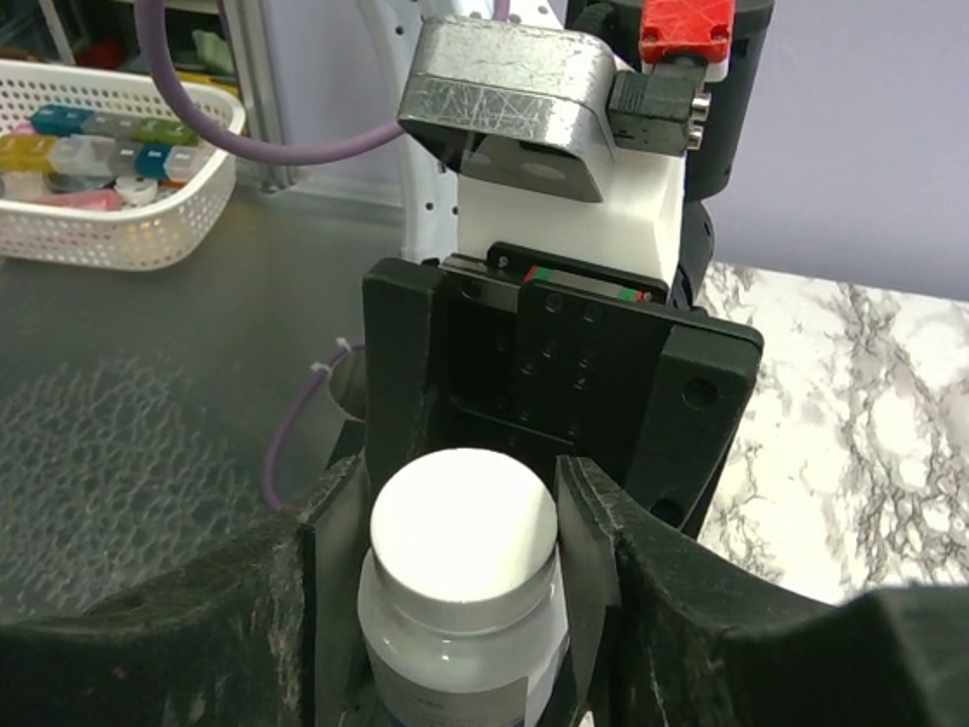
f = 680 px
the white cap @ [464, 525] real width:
4 cm
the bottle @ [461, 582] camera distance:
13 cm
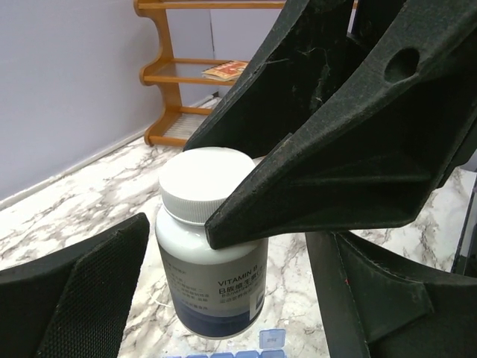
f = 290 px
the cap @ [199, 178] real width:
4 cm
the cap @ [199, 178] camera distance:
11 cm
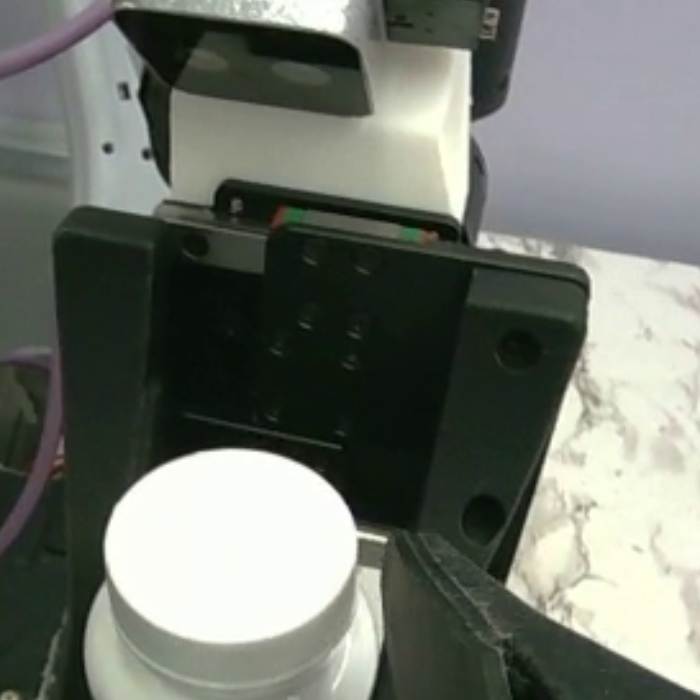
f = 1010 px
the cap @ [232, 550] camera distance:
15 cm
